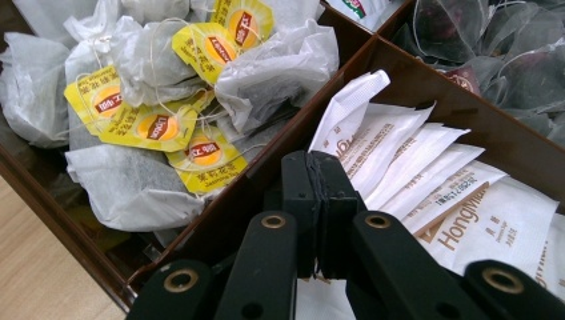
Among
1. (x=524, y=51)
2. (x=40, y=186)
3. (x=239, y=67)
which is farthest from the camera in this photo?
(x=524, y=51)

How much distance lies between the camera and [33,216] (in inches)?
5.30

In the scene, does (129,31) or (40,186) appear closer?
(40,186)

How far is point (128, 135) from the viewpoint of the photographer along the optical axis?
10.8 centimetres

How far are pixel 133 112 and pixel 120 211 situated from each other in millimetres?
46

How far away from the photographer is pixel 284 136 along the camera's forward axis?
9.1 cm

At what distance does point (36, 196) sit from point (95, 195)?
1.5 cm

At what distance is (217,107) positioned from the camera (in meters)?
0.124

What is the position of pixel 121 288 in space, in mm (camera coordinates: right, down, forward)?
(-39, 31, 70)

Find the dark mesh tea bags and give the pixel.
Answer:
[507, 60]

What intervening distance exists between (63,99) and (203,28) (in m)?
0.066

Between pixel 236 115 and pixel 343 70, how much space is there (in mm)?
45

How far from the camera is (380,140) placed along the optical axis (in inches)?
4.76

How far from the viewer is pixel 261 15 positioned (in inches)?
4.88

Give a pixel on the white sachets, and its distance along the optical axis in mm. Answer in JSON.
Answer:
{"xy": [427, 166], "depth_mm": 110}

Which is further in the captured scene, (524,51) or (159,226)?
(524,51)

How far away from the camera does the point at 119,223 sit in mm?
87

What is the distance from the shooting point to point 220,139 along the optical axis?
125 millimetres

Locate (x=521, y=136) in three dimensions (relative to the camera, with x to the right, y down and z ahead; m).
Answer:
(0.091, -0.009, 0.109)
